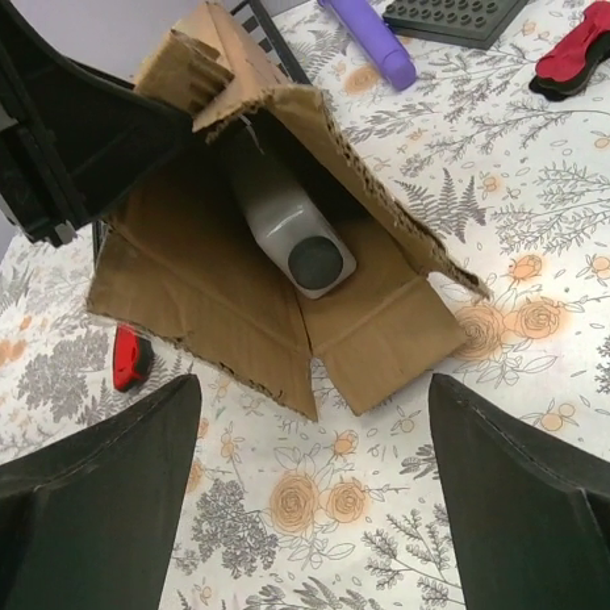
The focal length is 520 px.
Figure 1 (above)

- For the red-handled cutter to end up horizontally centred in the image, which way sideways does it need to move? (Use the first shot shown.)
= right
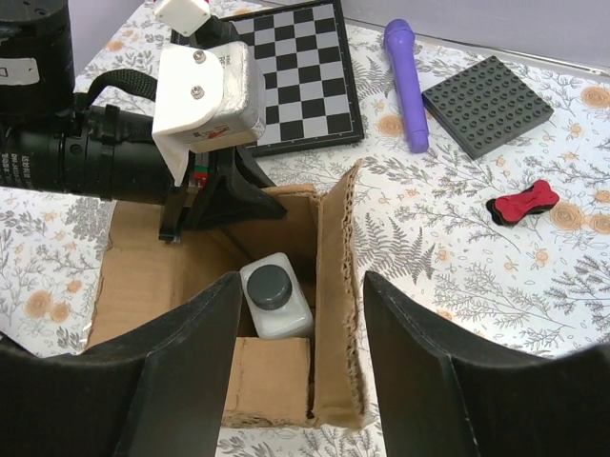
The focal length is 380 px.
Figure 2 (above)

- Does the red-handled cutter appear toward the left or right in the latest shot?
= right
